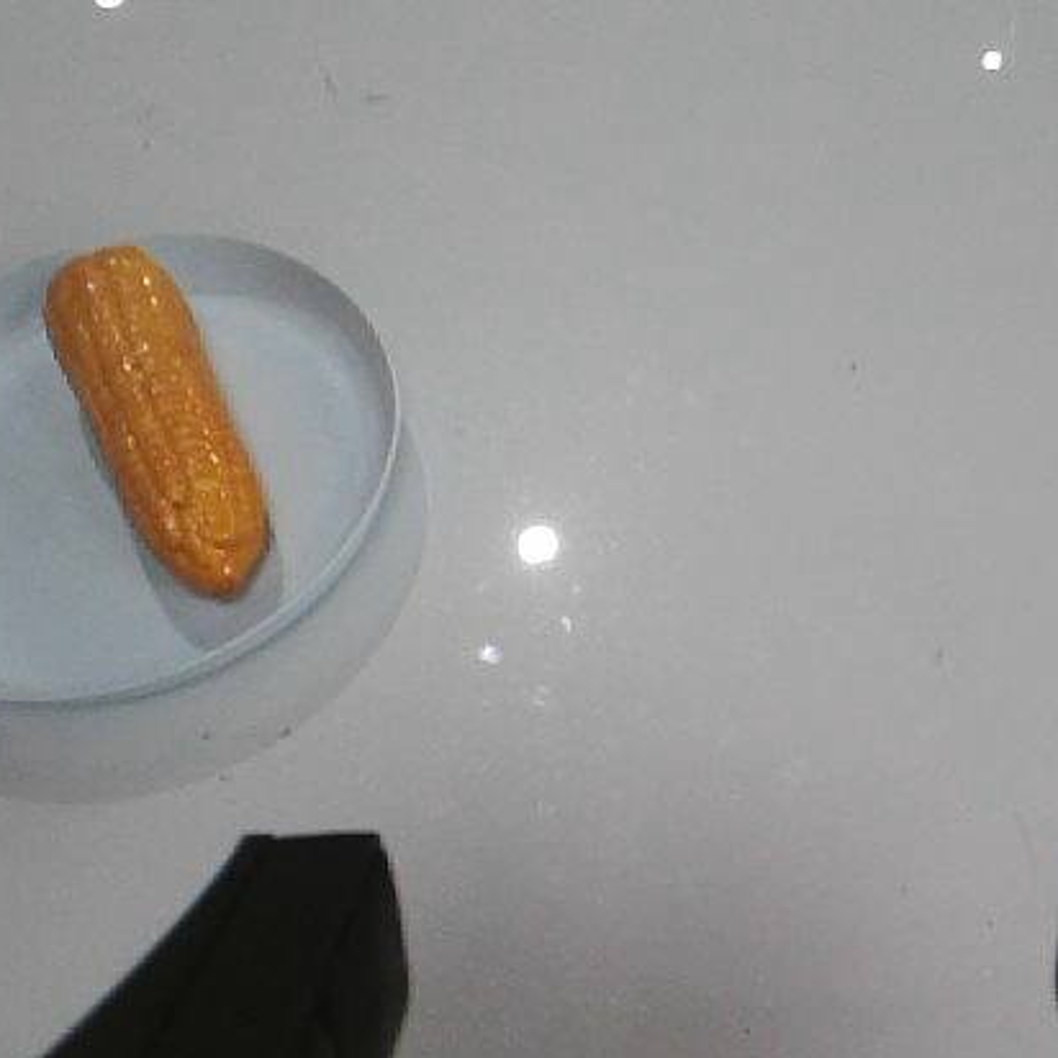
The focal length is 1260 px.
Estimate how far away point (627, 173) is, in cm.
50.3
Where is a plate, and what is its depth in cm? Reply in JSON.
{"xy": [26, 591], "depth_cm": 40.8}
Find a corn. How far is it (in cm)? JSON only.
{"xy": [119, 314], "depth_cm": 41.1}
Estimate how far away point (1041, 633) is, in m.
0.395
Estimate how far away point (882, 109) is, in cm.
51.8
